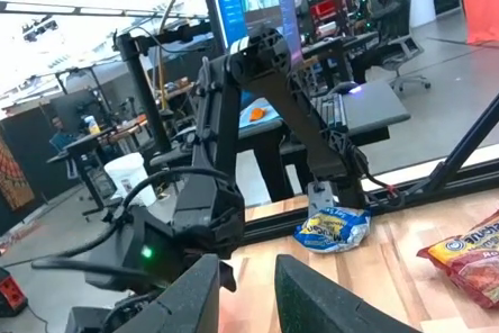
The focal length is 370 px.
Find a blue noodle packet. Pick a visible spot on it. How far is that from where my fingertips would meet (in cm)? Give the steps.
Where the fingertips would meet: at (248, 269), depth ≈ 11.0 cm
Blue noodle packet: at (332, 232), depth ≈ 63.2 cm
Forward = object depth − fingertip depth = 63.2 − 11.0 = 52.2 cm
Right of the fingertips ≈ 19.5 cm
Down from the fingertips ≈ 2.7 cm
Straight-line distance = √(forward² + right² + down²) = √(52.2² + 19.5² + 2.7²) = 55.8 cm
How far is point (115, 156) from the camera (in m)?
5.129
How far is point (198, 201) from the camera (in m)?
0.399
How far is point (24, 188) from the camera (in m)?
5.451
